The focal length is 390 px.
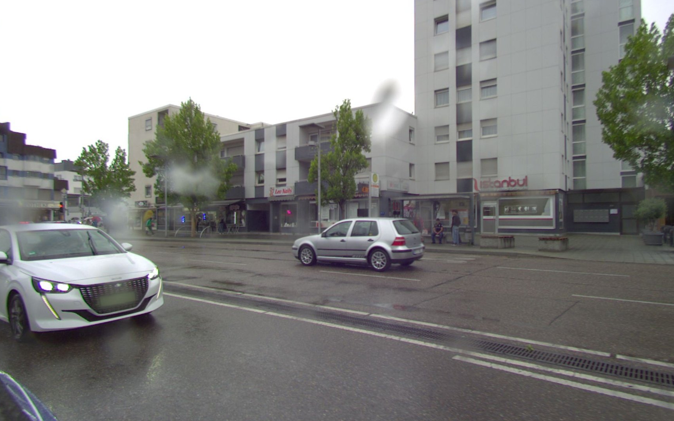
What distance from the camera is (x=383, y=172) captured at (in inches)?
1064

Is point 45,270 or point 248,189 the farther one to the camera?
point 248,189

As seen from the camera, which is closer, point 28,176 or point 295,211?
point 295,211

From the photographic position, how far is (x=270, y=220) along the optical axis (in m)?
33.7

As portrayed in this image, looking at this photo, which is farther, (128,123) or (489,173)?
(128,123)

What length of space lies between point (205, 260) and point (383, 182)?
15.8 metres

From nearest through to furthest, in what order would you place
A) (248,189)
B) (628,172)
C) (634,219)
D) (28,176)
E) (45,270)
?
1. (45,270)
2. (634,219)
3. (628,172)
4. (248,189)
5. (28,176)

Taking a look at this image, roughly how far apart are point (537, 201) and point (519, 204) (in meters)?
1.25

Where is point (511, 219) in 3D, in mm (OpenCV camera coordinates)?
(11988, 595, 26726)

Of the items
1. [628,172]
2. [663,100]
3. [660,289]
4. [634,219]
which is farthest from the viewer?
[628,172]

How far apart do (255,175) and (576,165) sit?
2654cm

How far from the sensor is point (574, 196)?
92.6 feet

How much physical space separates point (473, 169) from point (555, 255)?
16454 mm

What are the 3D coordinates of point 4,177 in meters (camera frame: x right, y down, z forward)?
(-58.32, -5.64, 69.61)

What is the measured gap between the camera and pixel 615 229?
87.4 feet

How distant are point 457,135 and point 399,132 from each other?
4494mm

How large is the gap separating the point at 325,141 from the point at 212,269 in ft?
65.4

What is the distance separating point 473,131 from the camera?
1113 inches

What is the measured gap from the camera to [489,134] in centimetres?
2785

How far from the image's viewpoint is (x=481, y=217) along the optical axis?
27987 millimetres

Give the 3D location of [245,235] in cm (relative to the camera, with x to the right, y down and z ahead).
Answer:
(-814, 213, 3509)

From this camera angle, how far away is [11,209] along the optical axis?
70371mm

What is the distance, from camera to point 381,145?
2709 cm
